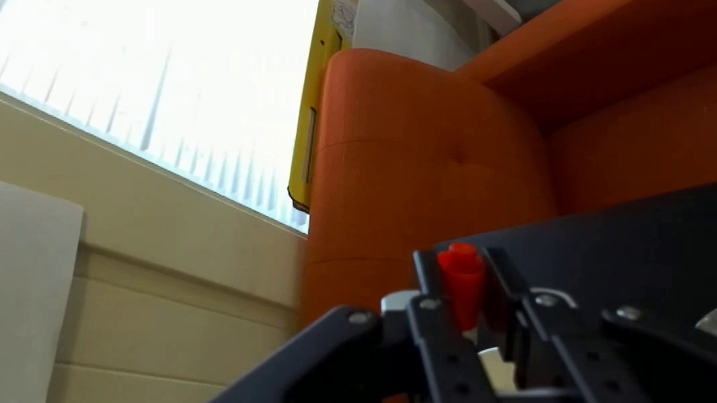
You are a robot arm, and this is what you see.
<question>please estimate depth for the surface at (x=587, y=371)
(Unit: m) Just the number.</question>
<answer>0.090</answer>
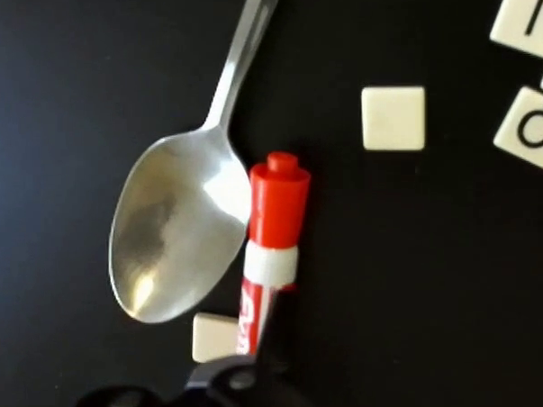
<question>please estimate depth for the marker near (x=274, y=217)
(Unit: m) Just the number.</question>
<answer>0.203</answer>
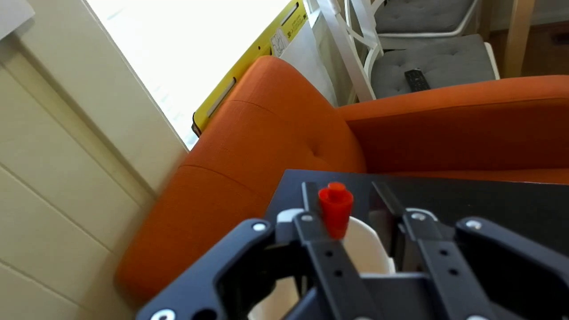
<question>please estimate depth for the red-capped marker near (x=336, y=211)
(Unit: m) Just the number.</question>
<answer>0.139</answer>
